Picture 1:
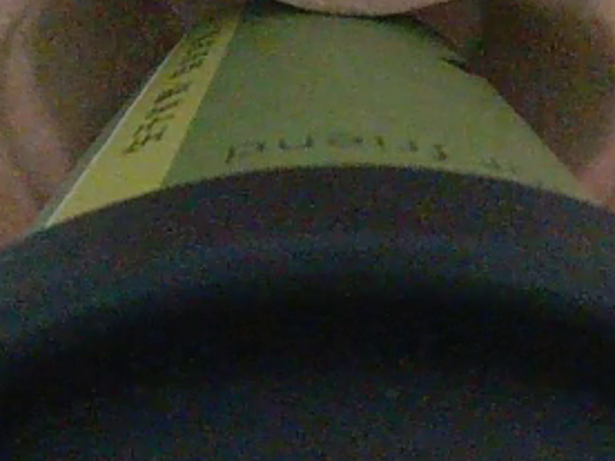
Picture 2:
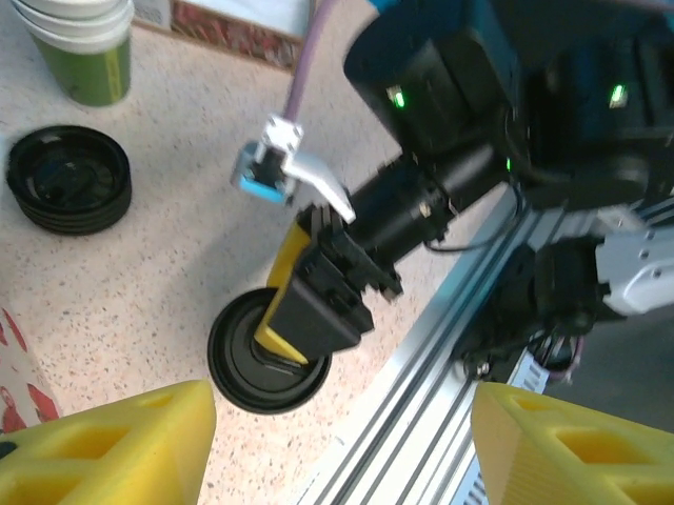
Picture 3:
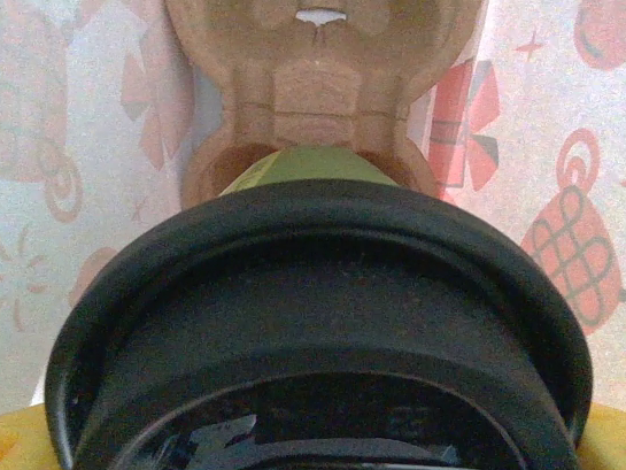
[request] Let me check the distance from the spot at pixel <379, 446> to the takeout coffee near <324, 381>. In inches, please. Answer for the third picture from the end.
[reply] 0.2 inches
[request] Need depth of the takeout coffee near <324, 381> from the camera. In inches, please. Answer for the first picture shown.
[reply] 2.2 inches
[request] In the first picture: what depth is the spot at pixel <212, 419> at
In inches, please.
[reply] 2.1 inches
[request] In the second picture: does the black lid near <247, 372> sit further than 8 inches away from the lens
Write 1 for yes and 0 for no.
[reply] 1
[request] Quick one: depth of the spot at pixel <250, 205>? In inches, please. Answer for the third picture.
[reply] 2.4 inches
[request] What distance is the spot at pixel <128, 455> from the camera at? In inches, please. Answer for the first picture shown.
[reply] 2.1 inches
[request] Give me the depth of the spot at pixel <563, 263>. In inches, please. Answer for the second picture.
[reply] 15.3 inches
